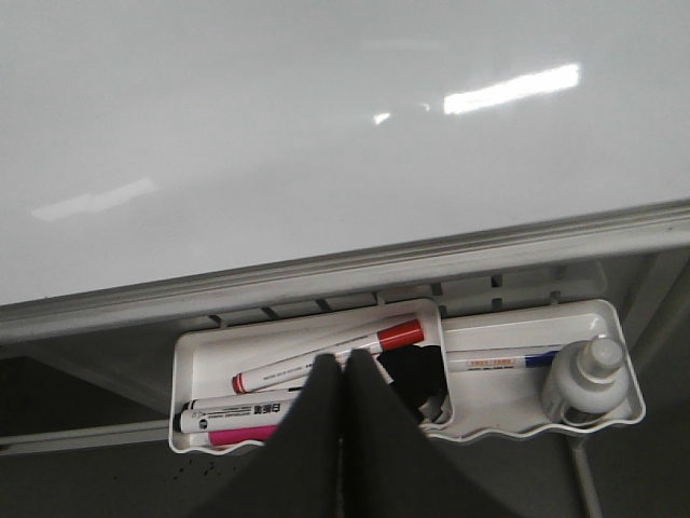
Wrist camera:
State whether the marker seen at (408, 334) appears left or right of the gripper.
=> right
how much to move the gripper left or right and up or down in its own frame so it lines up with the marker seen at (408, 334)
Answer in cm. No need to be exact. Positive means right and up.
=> 4, -11
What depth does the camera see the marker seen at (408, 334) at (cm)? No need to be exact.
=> 36
